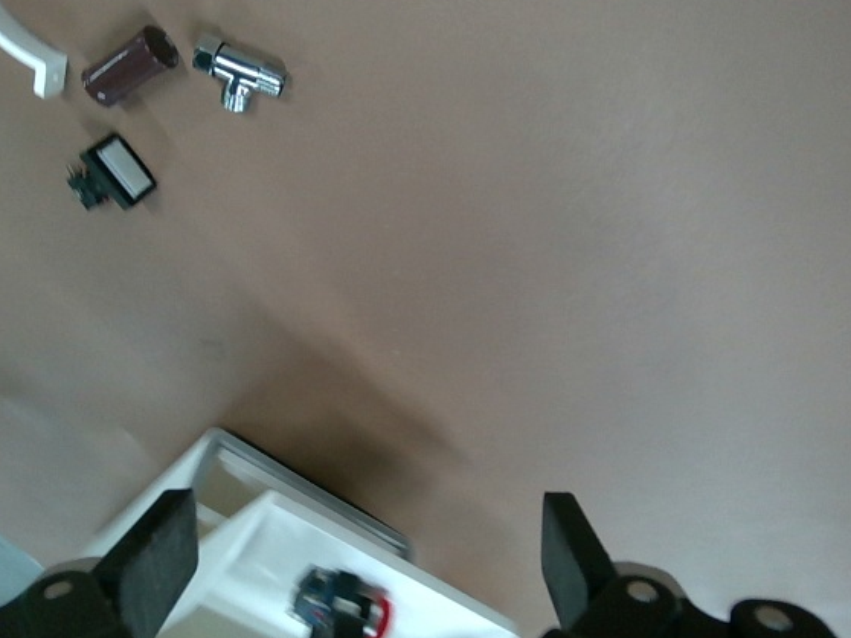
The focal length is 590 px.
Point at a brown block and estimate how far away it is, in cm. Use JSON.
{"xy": [130, 66], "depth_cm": 38.4}
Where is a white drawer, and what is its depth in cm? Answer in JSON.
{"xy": [256, 539], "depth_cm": 45.2}
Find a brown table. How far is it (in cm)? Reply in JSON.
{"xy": [554, 234], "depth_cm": 44.3}
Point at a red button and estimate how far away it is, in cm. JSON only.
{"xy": [385, 618], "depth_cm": 47.3}
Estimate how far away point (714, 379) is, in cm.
50.2
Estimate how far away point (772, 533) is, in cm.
61.0
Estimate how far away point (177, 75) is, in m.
0.408
